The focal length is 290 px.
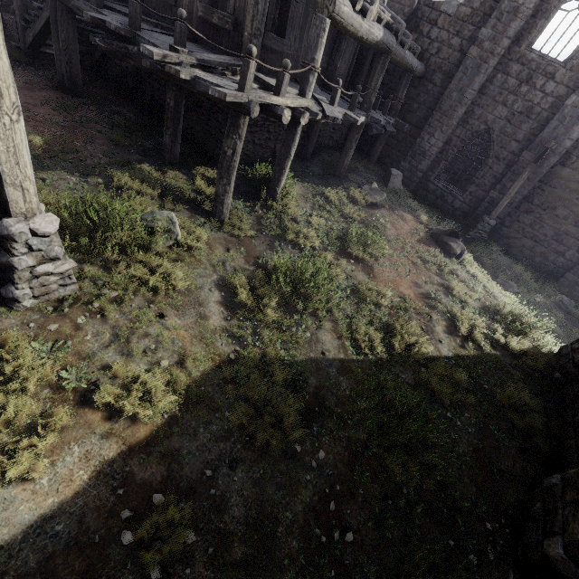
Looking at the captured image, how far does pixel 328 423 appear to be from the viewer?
15.9 ft

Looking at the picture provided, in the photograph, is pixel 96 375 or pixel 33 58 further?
pixel 33 58

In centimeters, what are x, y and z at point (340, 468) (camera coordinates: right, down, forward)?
(79, 275, 446)

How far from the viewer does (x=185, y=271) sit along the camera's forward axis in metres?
5.77

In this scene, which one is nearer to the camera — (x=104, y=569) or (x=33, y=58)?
(x=104, y=569)

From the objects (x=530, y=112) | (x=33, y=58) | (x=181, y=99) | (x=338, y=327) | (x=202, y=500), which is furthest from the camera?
(x=530, y=112)

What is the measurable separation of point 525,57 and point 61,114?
18.0 meters

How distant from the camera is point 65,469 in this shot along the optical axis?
293 centimetres

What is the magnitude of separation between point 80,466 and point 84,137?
7813 mm

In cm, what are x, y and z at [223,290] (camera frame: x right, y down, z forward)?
(-138, 3, 609)

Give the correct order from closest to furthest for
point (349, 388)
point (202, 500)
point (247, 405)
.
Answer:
point (202, 500), point (247, 405), point (349, 388)

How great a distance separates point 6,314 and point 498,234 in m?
19.3

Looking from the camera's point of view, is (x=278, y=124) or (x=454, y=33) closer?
(x=278, y=124)

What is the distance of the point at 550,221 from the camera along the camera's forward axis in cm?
1430

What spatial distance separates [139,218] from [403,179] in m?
15.5

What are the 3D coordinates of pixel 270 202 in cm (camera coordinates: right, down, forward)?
(-60, -270, 894)

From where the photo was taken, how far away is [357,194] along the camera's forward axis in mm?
11336

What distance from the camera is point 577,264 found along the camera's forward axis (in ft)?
46.6

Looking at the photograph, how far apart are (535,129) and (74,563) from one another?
19.6 metres

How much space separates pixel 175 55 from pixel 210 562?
892cm

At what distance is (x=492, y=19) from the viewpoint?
40.9ft

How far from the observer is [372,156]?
50.9 feet

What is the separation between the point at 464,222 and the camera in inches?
614
